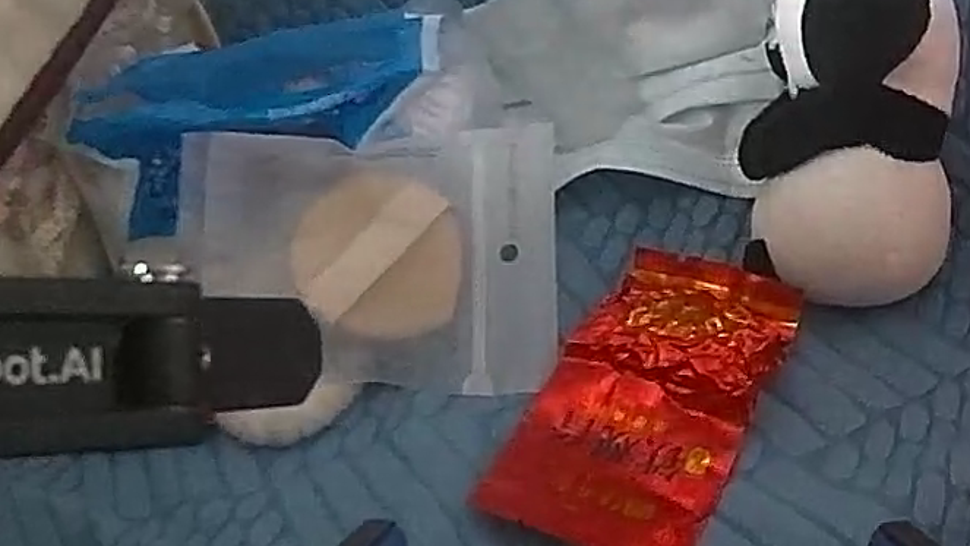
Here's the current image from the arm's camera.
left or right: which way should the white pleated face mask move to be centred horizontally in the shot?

left

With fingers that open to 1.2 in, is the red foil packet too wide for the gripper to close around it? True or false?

True.

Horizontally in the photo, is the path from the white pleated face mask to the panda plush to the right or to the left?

right

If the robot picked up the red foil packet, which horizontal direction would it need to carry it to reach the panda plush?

right

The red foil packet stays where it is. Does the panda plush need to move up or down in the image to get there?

down

